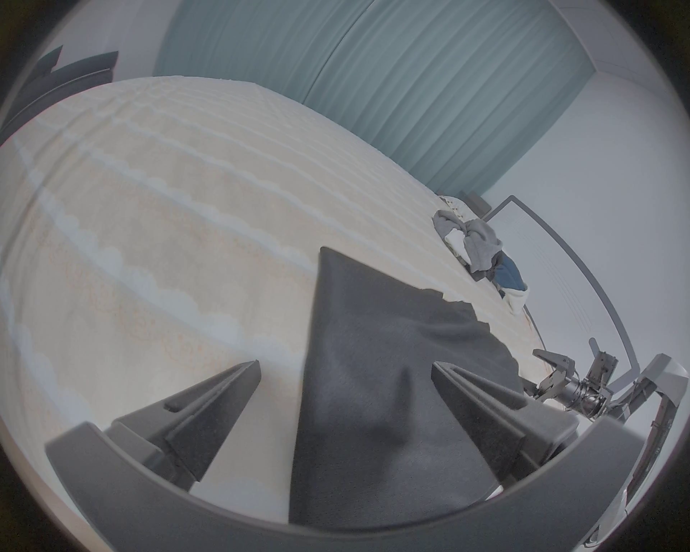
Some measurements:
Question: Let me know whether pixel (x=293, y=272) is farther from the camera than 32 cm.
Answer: no

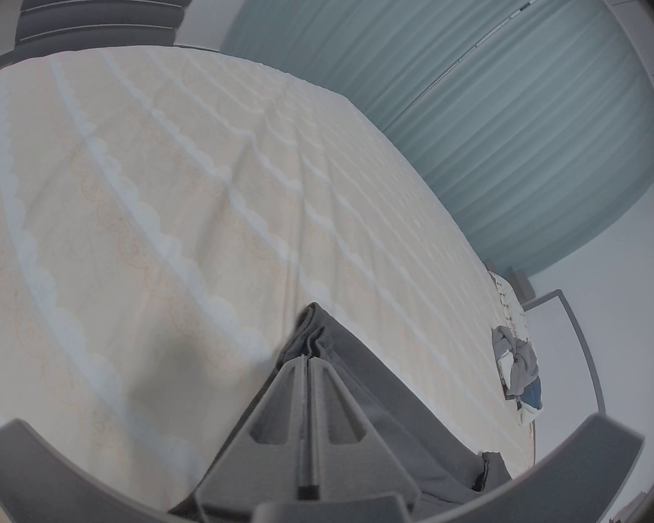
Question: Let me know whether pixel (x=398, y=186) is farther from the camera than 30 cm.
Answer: yes

